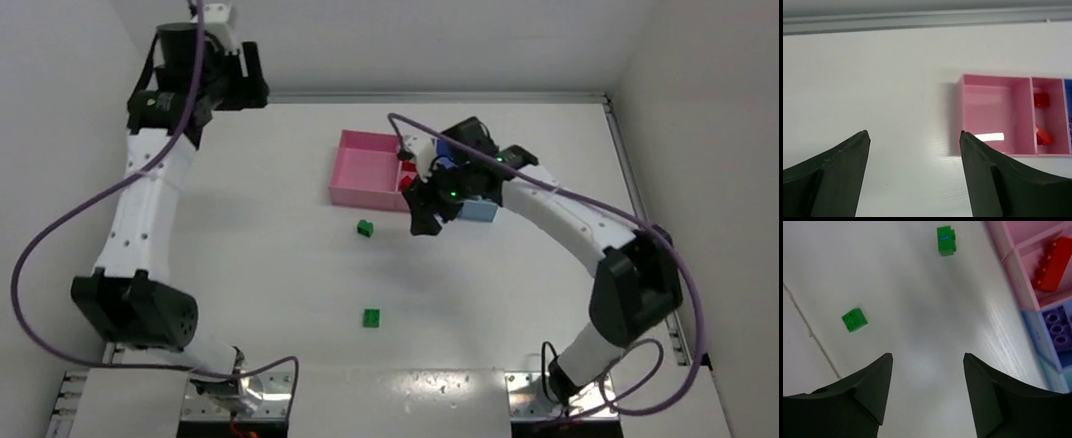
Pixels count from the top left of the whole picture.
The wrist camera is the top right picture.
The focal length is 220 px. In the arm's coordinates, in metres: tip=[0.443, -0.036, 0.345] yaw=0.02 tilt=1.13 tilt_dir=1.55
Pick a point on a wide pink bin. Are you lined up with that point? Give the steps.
Wide pink bin: pixel (987, 114)
Where the gripper would land if lowered straight down: (906, 156)
Offset right in the image ≈ 0.188 m
Offset up in the image ≈ 0.096 m
Image right, in the arm's axes = (cos(yaw), sin(yaw)) = (cos(0.02), sin(0.02)) = (1.000, 0.020)
Image up, in the arm's axes = (-sin(yaw), cos(yaw)) = (-0.020, 1.000)
Move = offset right · image right + offset up · image up = 0.188 · (1.000, 0.020) + 0.096 · (-0.020, 1.000) = (0.186, 0.100) m
Goal = tip + move = (0.443, -0.036) + (0.186, 0.100) = (0.629, 0.064) m
Length of the move = √(0.186² + 0.100²) = 0.211 m
Lined up (within 0.02 m)? 0.211 ≥ 0.02, so no
